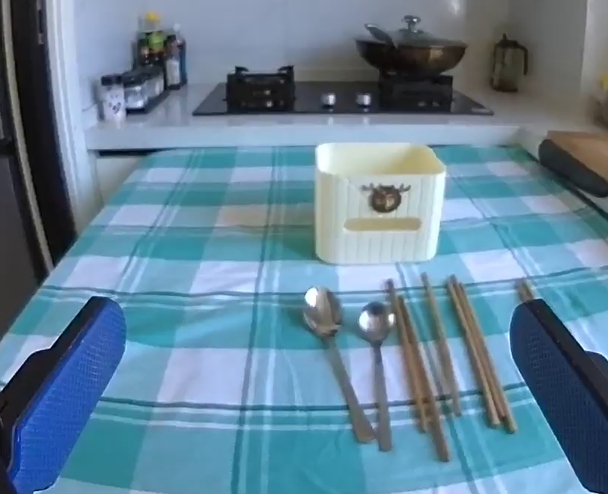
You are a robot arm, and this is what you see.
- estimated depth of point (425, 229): 0.570 meters
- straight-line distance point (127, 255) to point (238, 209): 0.207 meters
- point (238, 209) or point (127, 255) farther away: point (238, 209)
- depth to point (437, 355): 0.440 meters
